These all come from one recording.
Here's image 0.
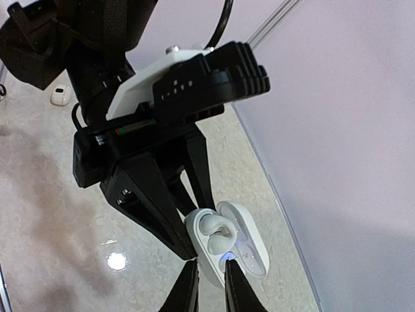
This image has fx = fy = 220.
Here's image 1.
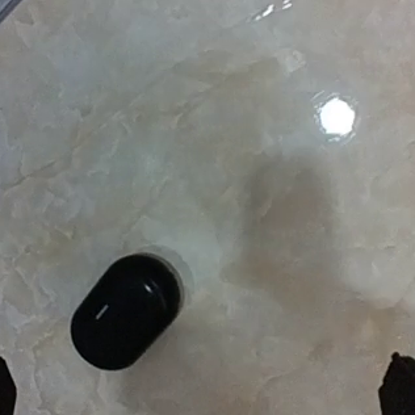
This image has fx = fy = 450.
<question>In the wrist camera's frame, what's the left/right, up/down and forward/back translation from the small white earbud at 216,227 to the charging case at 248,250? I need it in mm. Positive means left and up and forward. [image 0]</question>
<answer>(-22, -19, +4)</answer>
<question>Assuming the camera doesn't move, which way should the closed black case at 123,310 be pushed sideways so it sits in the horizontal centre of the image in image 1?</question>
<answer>right</answer>
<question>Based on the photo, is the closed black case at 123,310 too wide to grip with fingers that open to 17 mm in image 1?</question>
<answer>yes</answer>
